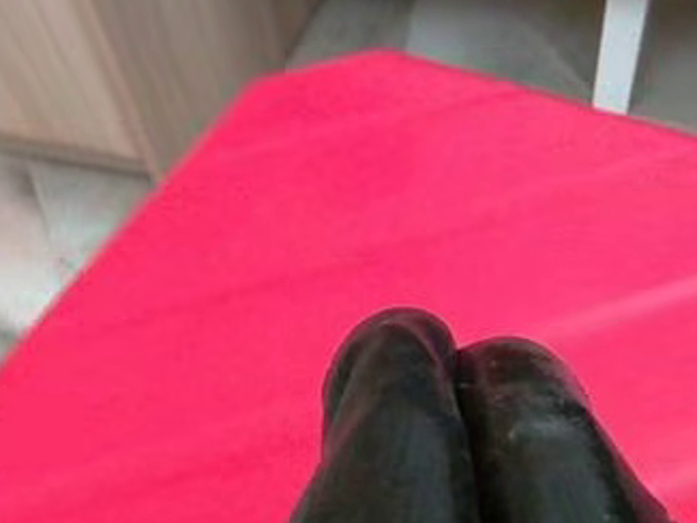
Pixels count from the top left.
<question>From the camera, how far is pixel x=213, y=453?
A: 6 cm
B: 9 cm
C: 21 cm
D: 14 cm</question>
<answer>C</answer>
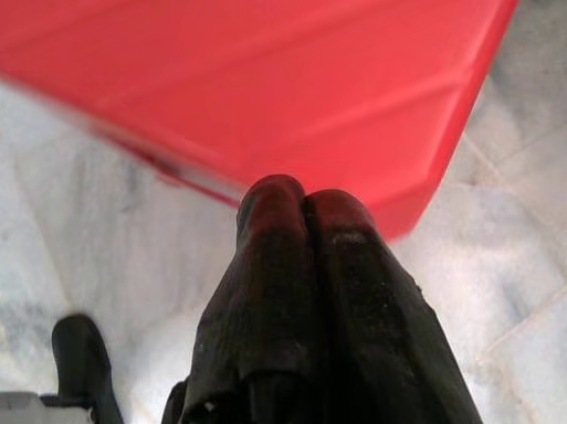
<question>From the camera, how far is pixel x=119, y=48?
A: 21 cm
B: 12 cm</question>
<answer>A</answer>
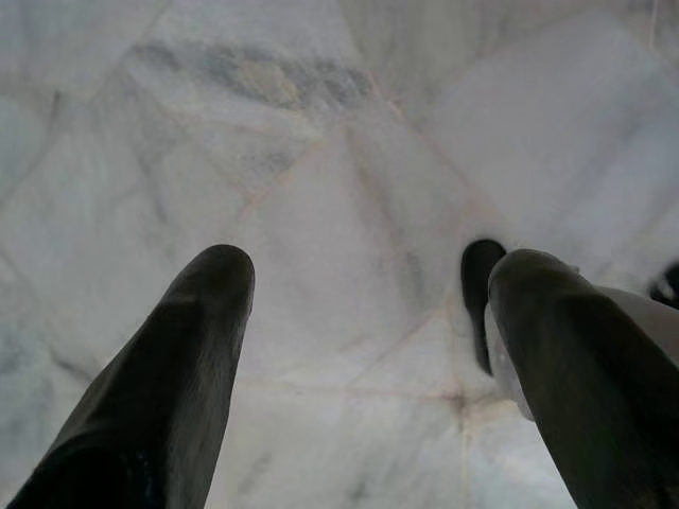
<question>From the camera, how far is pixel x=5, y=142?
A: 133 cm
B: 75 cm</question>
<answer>B</answer>
